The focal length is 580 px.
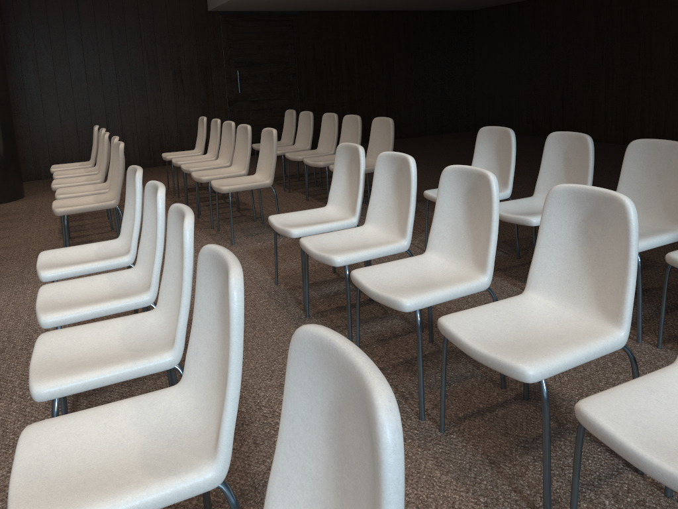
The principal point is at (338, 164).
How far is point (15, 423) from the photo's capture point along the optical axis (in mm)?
2357

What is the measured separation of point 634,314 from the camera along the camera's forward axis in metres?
3.04

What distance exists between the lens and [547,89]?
1031 centimetres

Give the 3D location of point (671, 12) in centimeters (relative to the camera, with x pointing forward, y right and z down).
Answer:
(811, 465, -212)

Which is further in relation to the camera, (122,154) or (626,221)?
(122,154)

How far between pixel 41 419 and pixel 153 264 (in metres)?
0.78

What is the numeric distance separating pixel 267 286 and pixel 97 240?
2132mm

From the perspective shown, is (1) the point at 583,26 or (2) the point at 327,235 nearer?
(2) the point at 327,235

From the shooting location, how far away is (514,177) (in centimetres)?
692

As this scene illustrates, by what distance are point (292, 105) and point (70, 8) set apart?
383 cm

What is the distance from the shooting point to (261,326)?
10.3 feet

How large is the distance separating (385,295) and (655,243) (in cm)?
142

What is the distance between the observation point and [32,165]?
864 centimetres

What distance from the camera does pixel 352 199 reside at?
358 cm

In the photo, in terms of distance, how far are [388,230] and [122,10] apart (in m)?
7.38

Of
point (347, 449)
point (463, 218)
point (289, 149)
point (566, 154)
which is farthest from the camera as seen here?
point (289, 149)

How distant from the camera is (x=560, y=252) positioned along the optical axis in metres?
2.11

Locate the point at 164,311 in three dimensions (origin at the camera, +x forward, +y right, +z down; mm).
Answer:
(2160, -649, 544)

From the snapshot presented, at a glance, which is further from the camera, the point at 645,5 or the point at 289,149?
the point at 645,5

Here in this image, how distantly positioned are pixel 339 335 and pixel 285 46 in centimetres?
959

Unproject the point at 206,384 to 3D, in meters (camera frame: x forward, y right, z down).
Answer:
(1.56, -0.36, 0.59)

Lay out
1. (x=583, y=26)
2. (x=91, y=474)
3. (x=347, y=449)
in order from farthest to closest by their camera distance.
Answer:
(x=583, y=26), (x=91, y=474), (x=347, y=449)

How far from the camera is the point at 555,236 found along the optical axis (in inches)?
83.5
